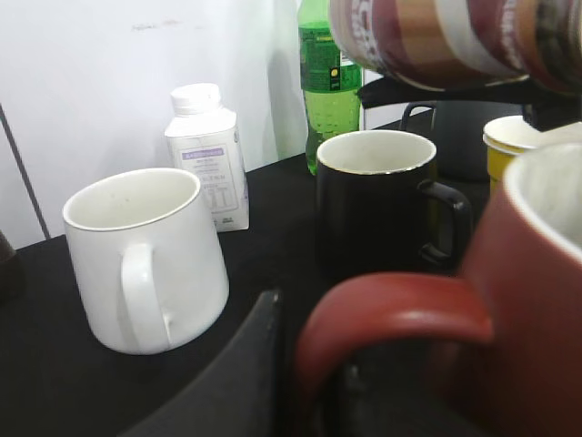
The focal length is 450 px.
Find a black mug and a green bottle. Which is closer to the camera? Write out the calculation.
Black mug: at (375, 191), depth ≈ 27.7 cm
Green bottle: at (330, 76), depth ≈ 42.7 cm
Compare the depths: 27.7 < 42.7
Closer: black mug
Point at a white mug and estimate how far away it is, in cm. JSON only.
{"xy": [146, 254], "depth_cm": 22.9}
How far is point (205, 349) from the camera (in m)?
0.263
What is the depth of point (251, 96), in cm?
48.2
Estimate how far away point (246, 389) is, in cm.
6.9
